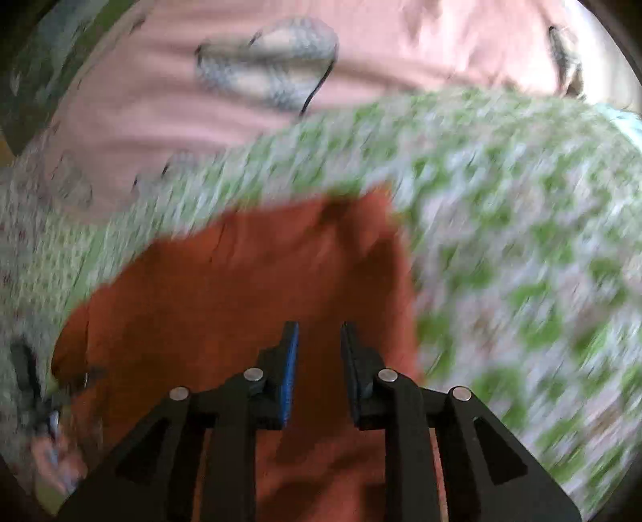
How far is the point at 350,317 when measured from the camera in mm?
159

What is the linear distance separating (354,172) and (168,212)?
0.31 meters

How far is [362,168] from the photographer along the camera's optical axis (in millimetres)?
227

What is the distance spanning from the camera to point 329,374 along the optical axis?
144 mm

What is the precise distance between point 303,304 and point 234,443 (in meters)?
0.14

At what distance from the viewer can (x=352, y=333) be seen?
0.344 ft

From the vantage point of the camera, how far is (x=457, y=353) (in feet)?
0.40

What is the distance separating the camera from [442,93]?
254mm

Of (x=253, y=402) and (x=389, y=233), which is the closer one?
(x=253, y=402)

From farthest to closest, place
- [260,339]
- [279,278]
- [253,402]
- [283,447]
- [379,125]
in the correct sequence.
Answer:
[379,125] > [279,278] > [260,339] > [283,447] > [253,402]

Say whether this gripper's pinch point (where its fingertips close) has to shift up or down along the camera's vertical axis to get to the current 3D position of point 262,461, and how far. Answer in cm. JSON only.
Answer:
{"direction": "down", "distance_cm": 9.4}

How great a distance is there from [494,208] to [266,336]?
208mm

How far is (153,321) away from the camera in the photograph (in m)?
0.24

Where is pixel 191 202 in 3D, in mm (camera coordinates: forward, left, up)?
(337, 196, 96)

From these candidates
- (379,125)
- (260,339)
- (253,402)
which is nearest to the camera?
(253,402)

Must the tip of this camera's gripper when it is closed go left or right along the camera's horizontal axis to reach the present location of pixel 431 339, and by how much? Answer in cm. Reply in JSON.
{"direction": "right", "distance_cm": 6.8}

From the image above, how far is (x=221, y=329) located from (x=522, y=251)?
256 millimetres

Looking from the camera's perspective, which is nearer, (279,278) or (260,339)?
(260,339)

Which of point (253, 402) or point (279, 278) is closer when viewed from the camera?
point (253, 402)

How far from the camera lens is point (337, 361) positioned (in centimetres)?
14.6

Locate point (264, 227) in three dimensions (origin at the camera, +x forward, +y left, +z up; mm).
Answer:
(235, 52, 37)

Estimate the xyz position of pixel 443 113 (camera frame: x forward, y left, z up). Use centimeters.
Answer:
(23.4, -15.3, 18.7)

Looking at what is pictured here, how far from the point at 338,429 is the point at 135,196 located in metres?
0.58

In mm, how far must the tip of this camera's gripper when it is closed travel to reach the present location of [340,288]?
52

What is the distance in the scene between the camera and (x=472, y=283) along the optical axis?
0.14 metres

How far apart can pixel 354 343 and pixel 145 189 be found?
1.766 feet

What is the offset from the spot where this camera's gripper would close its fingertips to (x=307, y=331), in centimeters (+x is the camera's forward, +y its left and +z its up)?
(4.1, 0.9, -1.0)
